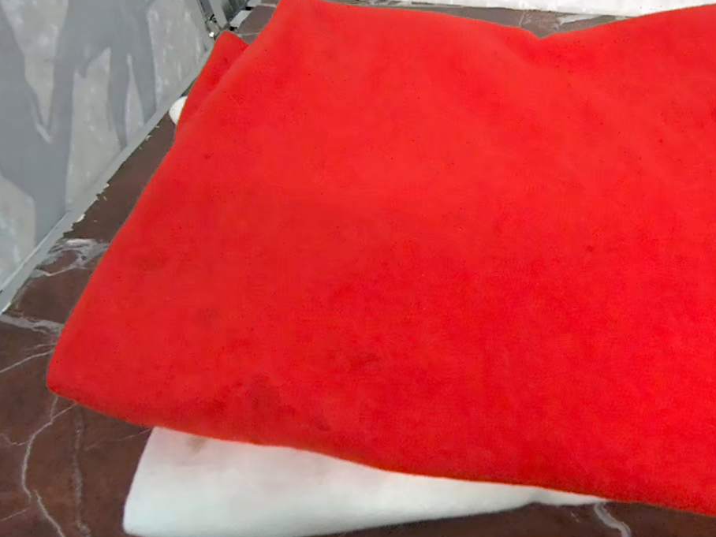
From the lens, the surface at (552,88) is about 8.3 inches away.
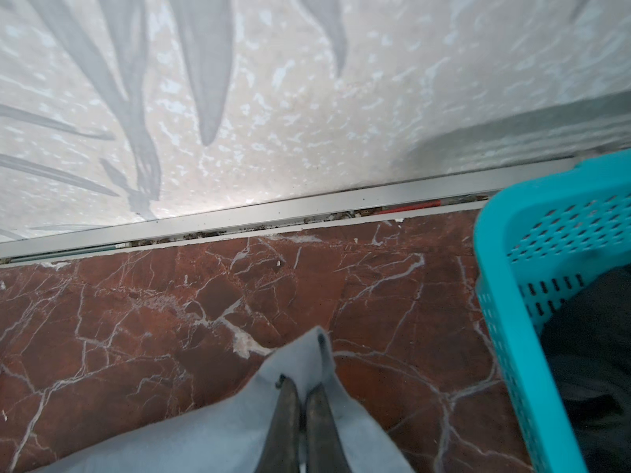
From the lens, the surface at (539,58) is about 6.9 inches away.
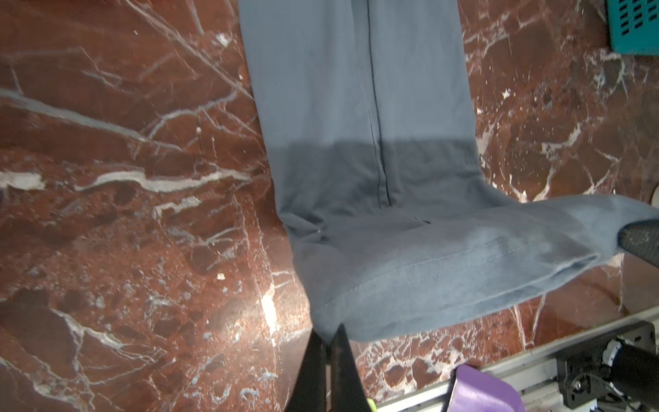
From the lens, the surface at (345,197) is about 8.7 inches away.
